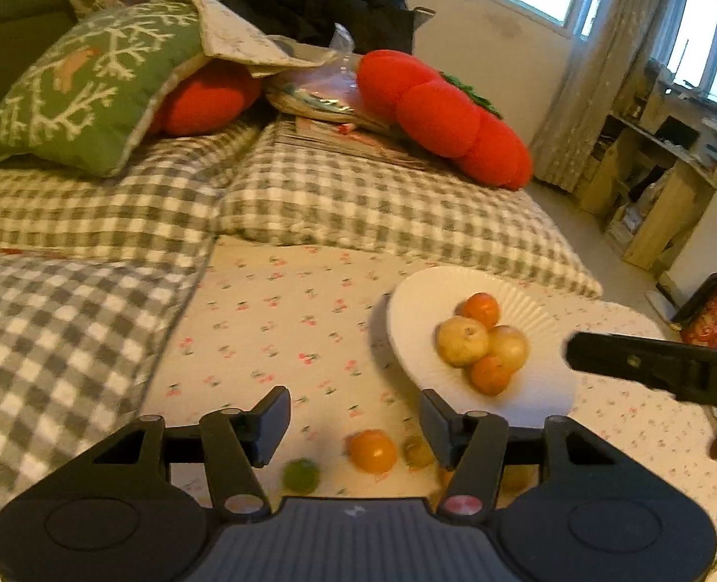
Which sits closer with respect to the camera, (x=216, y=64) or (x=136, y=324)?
(x=136, y=324)

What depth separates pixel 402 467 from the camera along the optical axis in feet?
0.89

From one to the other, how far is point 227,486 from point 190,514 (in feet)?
0.04

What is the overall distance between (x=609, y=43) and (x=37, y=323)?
2686 millimetres

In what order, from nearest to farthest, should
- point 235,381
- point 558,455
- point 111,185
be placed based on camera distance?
point 558,455
point 235,381
point 111,185

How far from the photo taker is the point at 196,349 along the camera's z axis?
0.30m

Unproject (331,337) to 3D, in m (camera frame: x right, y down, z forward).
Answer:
(-0.026, 0.044, 0.355)

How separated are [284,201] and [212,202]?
8.6cm

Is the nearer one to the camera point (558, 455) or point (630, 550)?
point (630, 550)

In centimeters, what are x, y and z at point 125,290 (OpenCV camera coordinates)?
(-19.6, -0.3, 27.1)

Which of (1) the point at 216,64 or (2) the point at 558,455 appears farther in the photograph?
(1) the point at 216,64

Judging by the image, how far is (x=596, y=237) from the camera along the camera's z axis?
5.980 ft

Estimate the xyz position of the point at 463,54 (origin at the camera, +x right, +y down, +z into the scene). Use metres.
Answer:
(0.638, -1.452, 1.879)

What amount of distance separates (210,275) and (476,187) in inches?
16.55

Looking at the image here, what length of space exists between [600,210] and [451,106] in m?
2.21

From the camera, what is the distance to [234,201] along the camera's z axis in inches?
16.29

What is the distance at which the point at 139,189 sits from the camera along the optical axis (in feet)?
1.14

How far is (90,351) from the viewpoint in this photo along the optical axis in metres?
0.22

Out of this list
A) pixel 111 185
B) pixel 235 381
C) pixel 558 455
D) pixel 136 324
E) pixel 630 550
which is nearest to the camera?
pixel 630 550

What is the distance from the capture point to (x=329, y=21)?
2.928ft

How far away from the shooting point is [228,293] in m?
0.36

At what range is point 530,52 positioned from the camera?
1.82m

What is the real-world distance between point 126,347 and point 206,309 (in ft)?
0.34
